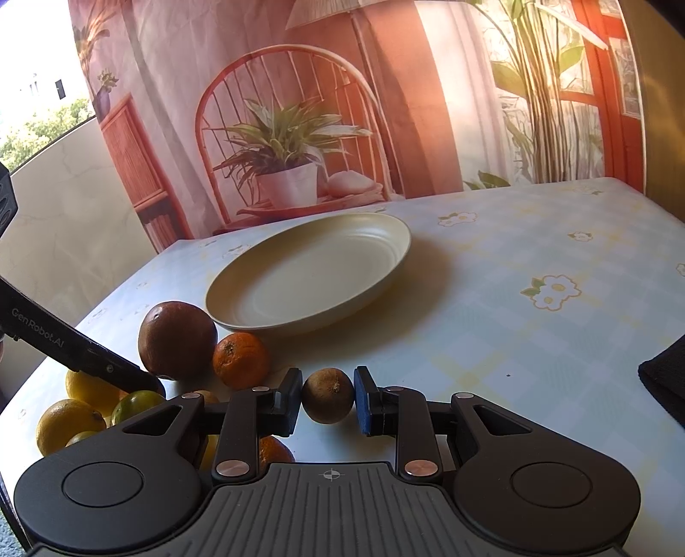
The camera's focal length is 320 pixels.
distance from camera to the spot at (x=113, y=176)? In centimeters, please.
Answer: About 85.0 cm.
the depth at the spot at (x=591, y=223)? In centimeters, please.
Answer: About 23.3 cm.
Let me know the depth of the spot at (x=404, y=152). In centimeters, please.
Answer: About 50.5 cm.
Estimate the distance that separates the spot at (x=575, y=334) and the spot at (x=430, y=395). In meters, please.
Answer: About 0.098 m.
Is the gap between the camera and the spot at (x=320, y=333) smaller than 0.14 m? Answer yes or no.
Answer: No.
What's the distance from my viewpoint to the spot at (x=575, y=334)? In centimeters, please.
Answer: About 14.8 cm.
